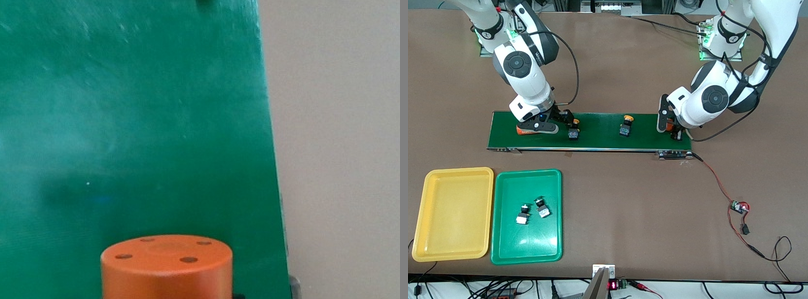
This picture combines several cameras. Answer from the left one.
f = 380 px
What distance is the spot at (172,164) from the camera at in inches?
Roughly 6.9 in.
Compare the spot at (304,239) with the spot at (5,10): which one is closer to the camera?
The spot at (5,10).
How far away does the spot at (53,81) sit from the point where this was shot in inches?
Roughly 6.6 in.
